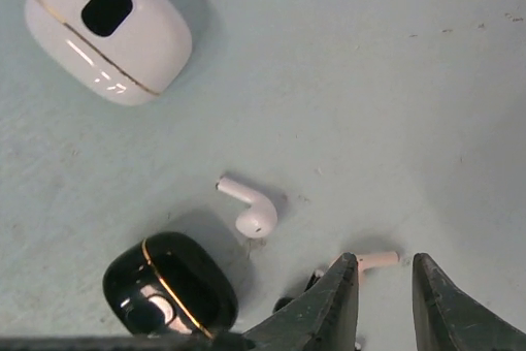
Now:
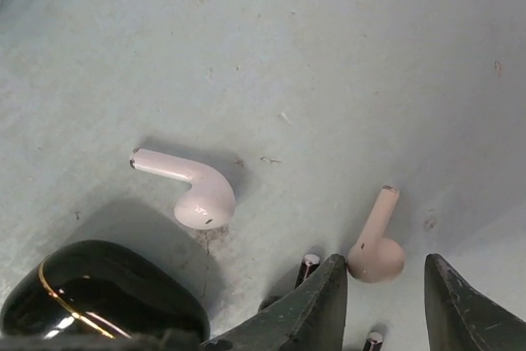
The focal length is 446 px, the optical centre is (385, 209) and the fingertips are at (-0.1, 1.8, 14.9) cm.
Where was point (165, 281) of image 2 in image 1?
[217, 271]
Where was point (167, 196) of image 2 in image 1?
[231, 212]
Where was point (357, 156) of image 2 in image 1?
[362, 205]
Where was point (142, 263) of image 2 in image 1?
[205, 255]
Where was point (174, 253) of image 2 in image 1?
[226, 253]
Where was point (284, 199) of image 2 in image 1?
[308, 227]
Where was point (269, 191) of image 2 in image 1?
[299, 220]
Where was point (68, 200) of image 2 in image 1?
[166, 204]
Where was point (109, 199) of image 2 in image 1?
[193, 208]
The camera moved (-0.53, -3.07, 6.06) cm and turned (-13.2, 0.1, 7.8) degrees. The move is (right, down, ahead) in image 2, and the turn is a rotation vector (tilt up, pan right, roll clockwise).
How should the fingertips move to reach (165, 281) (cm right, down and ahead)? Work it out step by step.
In image 1: (217, 271)
Lens distortion: small
With the camera's turn undone = (217, 271) rotated by (13.2, -0.1, -7.8) degrees = (221, 190)
Parallax in y = 190 - 281 = -91 px
Pixels from centre = 190 - 209 = -19 px
Depth = (focal length * move down - pixels from centre * move ahead) / parallax = (446 * (-3.07) - (-19) * 6.06) / (-91) = (-1369.22 - (-115.14)) / (-91) = -1254.08 / (-91) = 13.8 cm
Right of the camera = (x - centre x) * depth / focal length = (165 - 385) * 13.8 / 446 = -6.8 cm
Down from the camera = (y - centre y) * depth / focal length = (281 - 209) * 13.8 / 446 = 2.2 cm
Offset = (right, down, depth) - fingertips = (-6.8, 2.2, 13.8) - (-0.1, 1.8, 14.9) = (-6.7, 0.4, -1.1) cm
Between the fingers? no
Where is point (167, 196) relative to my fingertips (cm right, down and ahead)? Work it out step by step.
In image 1: (231, 212)
Lens distortion: small
With the camera's turn undone = (231, 212) rotated by (13.2, -0.1, -7.8) degrees = (222, 130)
Parallax in y = 130 - 196 = -66 px
Pixels from centre = 130 - 209 = -79 px
Depth = (focal length * move down - pixels from centre * move ahead) / parallax = (446 * (-3.07) - (-79) * 6.06) / (-66) = (-1369.22 - (-478.74)) / (-66) = -890.48 / (-66) = 13.5 cm
Right of the camera = (x - centre x) * depth / focal length = (167 - 385) * 13.5 / 446 = -6.6 cm
Down from the camera = (y - centre y) * depth / focal length = (196 - 209) * 13.5 / 446 = -0.4 cm
Offset = (right, down, depth) - fingertips = (-6.6, -0.4, 13.5) - (-0.1, 1.8, 14.9) = (-6.5, -2.2, -1.4) cm
Between the fingers? no
